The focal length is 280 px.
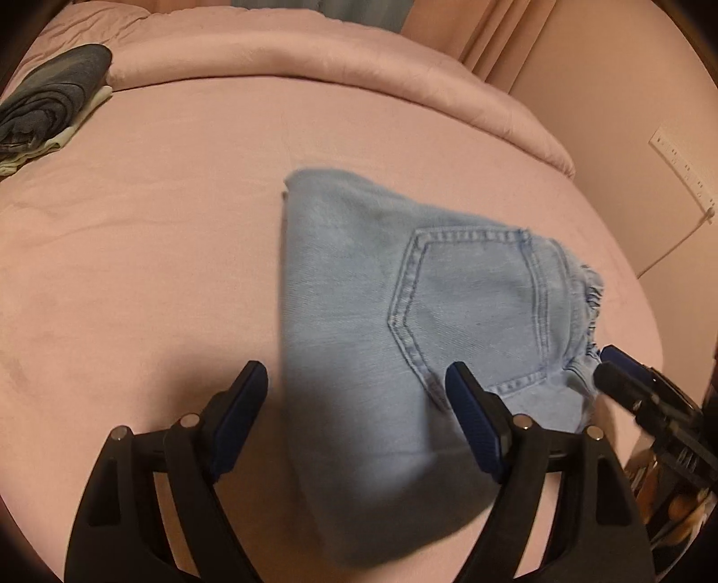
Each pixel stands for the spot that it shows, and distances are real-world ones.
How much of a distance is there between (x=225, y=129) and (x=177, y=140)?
0.165 feet

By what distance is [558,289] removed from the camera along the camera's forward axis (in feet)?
0.457

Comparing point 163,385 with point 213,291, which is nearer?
point 163,385

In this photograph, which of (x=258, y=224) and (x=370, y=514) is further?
(x=258, y=224)

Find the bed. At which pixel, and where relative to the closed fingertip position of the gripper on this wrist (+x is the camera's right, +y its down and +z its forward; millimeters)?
(157, 269), offset (-112, -47, -8)

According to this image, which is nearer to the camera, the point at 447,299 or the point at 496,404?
the point at 496,404

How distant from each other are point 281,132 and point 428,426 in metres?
0.276

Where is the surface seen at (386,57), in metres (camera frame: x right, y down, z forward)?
(0.049, -0.428, 0.365)

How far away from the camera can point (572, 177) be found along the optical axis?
2.065 ft

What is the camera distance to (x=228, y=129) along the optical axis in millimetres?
217

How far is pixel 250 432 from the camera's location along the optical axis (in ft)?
0.326

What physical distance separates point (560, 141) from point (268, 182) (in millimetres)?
1369

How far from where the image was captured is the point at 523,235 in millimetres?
145

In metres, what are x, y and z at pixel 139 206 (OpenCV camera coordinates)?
(-0.153, -0.060, 0.140)

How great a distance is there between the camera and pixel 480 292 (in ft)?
0.442

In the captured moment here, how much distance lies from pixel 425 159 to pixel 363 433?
0.295m

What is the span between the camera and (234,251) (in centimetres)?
14.6

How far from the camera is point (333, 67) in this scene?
1.133 feet
